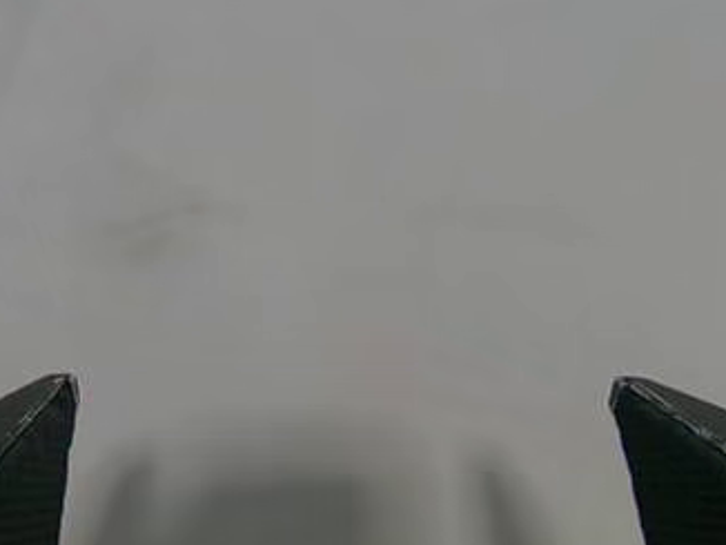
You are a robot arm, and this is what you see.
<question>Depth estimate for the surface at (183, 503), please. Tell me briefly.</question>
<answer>Around 16.3 centimeters.</answer>
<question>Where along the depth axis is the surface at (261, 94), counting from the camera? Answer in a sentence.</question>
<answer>I'd estimate 21.0 centimeters.</answer>
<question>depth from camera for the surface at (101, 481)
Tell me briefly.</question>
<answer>16.4 centimeters or so.</answer>
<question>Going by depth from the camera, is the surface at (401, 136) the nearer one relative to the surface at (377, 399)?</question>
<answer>no</answer>
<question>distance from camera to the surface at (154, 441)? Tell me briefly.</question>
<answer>Somewhere near 16.8 centimeters.</answer>
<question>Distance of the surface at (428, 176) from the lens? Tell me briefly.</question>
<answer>Estimated at 20.0 centimeters.</answer>
